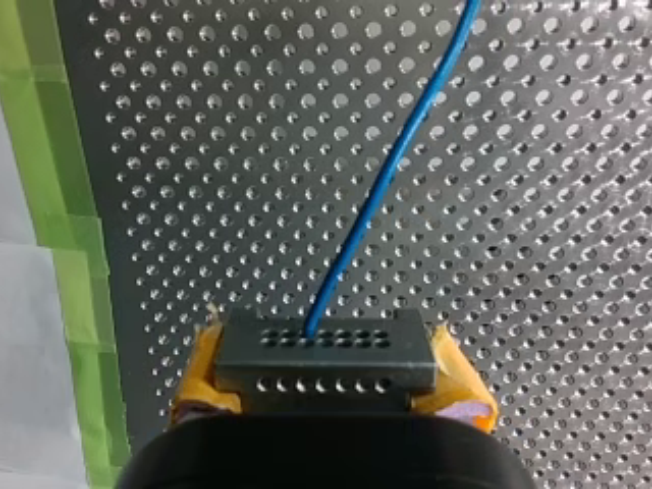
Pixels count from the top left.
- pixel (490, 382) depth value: 0.454 m.
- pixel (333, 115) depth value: 0.386 m.
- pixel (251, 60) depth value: 0.377 m.
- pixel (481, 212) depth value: 0.403 m.
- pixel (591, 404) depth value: 0.455 m.
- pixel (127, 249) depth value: 0.440 m.
